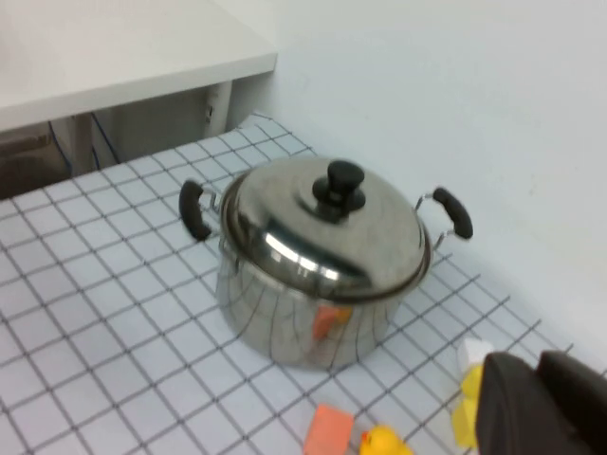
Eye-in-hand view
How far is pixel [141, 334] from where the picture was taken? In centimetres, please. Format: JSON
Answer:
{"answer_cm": 61.4}
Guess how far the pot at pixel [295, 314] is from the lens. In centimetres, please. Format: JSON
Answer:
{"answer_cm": 55.8}
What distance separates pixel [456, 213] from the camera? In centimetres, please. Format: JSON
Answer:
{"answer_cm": 63.5}
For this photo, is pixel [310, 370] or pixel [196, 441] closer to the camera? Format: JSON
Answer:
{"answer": "pixel [196, 441]"}
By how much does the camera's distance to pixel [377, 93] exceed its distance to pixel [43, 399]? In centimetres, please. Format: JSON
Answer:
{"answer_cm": 30.7}
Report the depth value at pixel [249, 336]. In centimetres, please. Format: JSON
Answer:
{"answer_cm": 61.3}
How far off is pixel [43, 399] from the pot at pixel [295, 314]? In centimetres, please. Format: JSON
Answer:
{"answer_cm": 24.7}
